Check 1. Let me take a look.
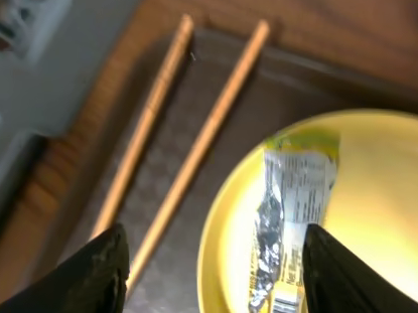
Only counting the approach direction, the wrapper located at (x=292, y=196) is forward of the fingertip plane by 7.8 centimeters.
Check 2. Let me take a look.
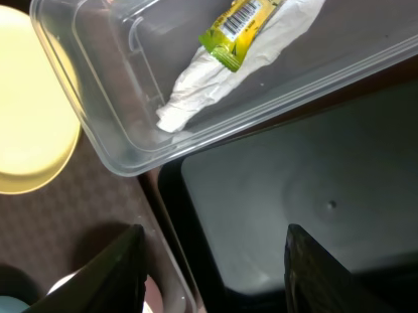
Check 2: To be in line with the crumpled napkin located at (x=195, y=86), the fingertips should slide 1.4 centimeters left.
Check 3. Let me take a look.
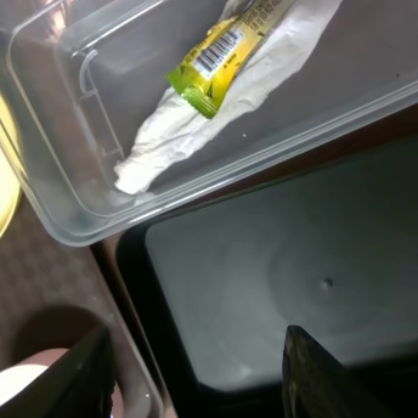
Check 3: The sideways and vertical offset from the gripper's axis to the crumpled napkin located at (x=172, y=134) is 1.6 centimeters left and 1.1 centimeters up.
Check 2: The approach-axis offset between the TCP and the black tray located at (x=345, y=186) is 17.3 centimeters.
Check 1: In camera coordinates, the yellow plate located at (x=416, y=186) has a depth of 18.8 centimeters.
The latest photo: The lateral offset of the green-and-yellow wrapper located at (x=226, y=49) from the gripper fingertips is 1.8 centimeters right.
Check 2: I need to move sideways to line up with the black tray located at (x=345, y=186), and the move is 11.8 centimeters right.
